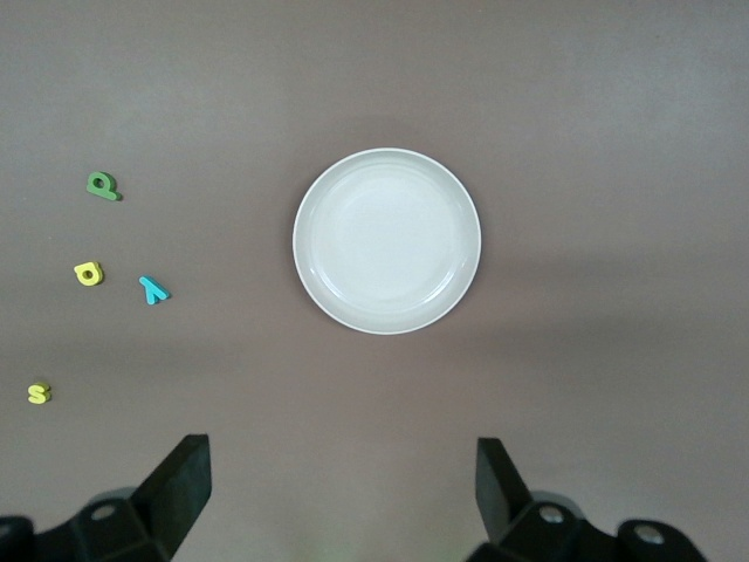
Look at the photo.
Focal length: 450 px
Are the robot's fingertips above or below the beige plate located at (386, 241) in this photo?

below

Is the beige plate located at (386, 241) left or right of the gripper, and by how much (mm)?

24 millimetres right

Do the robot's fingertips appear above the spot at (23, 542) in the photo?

yes

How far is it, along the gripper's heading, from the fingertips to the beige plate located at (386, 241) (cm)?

34.3 centimetres

